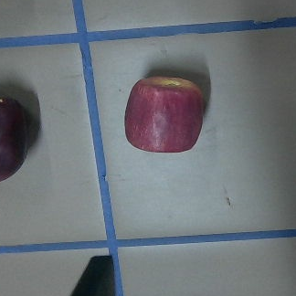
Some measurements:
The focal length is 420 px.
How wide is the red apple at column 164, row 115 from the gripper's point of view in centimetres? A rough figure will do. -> 7
